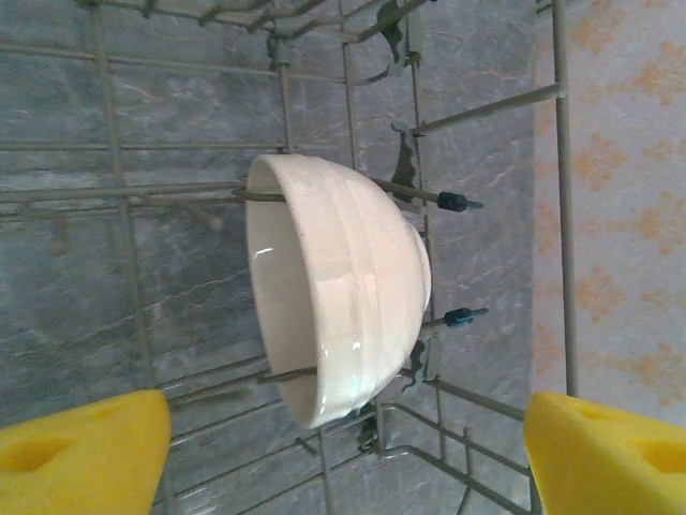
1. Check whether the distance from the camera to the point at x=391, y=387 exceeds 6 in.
Yes.
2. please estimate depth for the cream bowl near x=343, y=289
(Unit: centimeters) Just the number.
13.6
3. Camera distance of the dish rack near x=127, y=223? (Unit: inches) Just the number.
8.8
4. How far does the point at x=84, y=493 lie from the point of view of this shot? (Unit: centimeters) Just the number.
6.5
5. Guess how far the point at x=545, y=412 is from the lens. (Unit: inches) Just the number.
3.3
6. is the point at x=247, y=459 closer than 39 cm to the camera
Yes.
